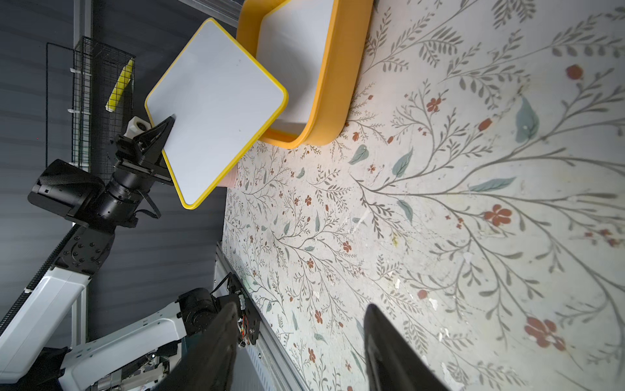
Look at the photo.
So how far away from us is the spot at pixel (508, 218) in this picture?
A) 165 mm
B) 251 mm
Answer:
A
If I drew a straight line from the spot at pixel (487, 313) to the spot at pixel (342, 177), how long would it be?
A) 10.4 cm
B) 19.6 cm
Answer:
B
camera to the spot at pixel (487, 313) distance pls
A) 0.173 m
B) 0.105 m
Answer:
A
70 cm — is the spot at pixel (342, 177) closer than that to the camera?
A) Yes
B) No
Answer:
A
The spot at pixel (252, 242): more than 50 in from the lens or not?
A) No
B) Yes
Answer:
A
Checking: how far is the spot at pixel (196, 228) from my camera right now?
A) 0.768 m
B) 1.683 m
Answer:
A
